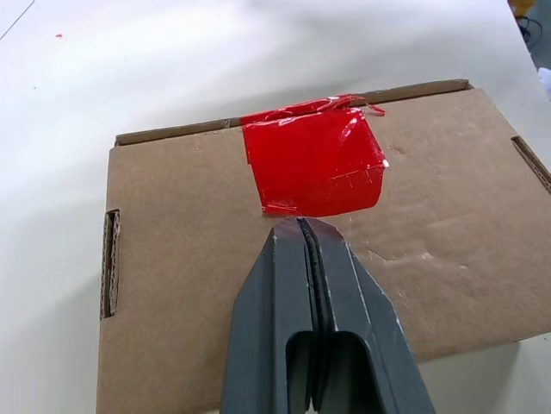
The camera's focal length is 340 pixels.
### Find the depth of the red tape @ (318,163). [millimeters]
Approximately 118 mm.

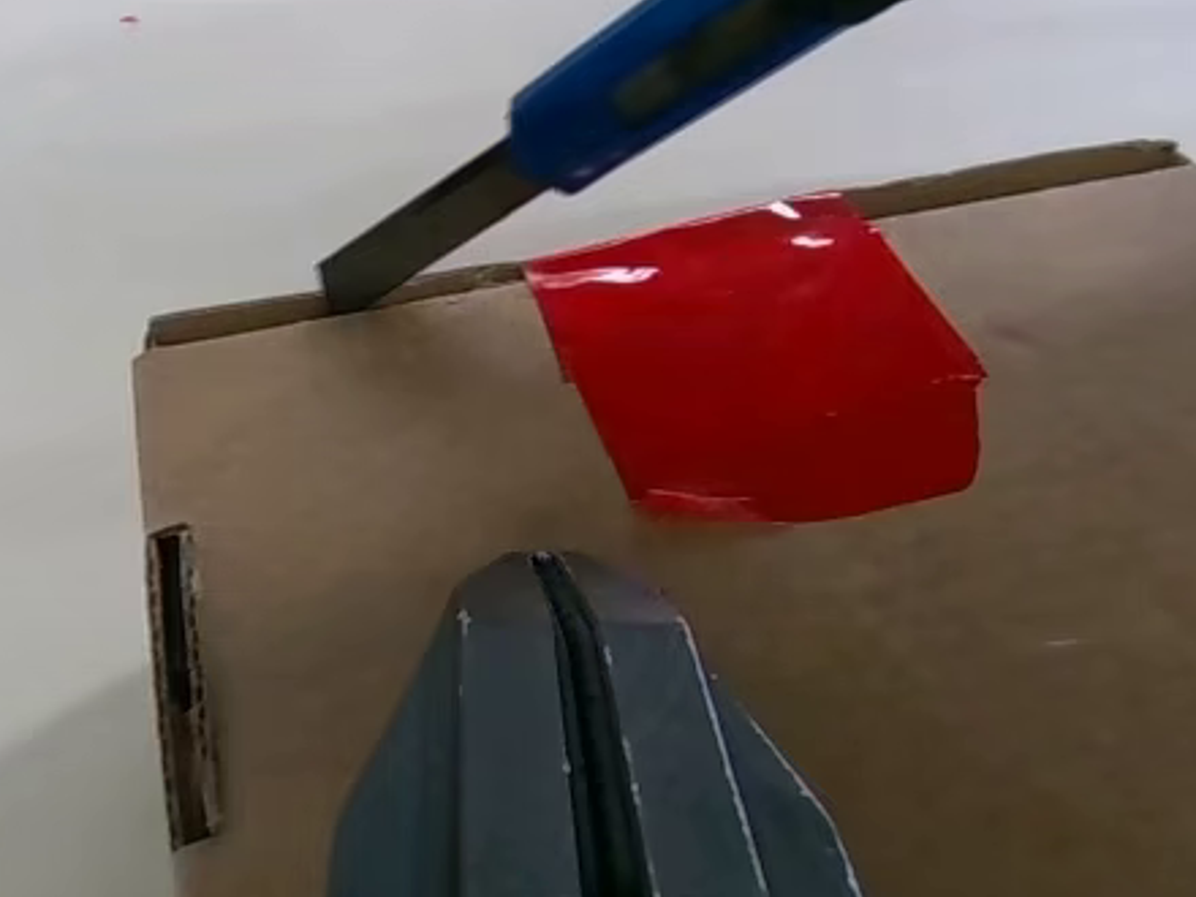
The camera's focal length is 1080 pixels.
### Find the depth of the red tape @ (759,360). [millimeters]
Approximately 126 mm.

